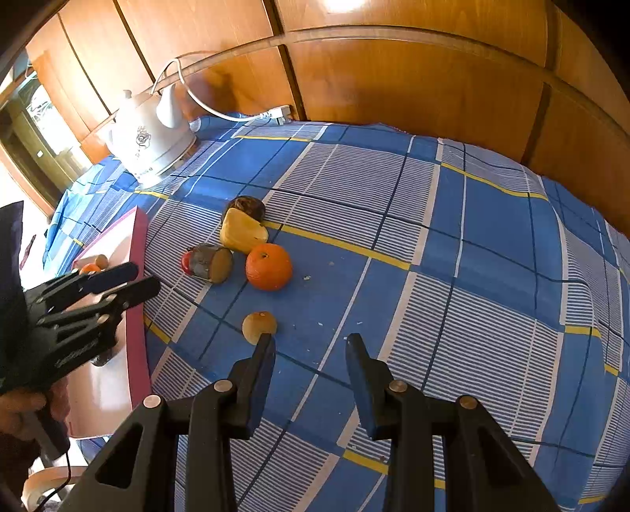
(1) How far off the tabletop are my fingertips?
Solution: around 5.0 centimetres
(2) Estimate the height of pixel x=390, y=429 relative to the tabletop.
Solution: around 9.5 centimetres
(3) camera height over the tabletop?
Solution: around 17.9 centimetres
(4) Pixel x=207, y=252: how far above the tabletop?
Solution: around 3.1 centimetres
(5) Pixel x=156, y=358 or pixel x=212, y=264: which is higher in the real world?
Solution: pixel x=212, y=264
